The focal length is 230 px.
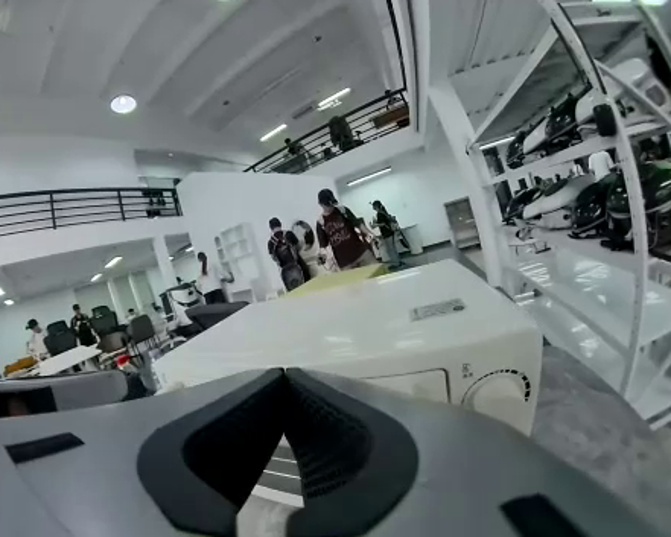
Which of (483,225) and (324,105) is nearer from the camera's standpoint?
(483,225)

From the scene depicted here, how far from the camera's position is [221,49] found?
3067mm

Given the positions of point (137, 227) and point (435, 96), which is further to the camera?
point (137, 227)

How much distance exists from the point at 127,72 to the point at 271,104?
3.651 metres

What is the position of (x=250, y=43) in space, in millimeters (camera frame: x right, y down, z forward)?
(-1521, -4648, 3220)

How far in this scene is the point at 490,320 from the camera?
167 mm

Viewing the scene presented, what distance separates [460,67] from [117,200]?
6347 mm

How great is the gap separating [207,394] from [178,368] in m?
0.222

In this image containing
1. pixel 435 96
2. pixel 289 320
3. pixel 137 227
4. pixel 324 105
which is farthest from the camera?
pixel 324 105

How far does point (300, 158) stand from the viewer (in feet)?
17.823

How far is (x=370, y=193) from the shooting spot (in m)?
5.556

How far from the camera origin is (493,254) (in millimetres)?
2493

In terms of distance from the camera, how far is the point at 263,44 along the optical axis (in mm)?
3395

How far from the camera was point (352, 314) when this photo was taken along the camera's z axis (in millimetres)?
287

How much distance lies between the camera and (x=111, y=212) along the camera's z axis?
3095 mm

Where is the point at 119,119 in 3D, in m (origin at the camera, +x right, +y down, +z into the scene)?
(-4.598, -3.298, 2.994)

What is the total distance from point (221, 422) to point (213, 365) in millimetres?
184
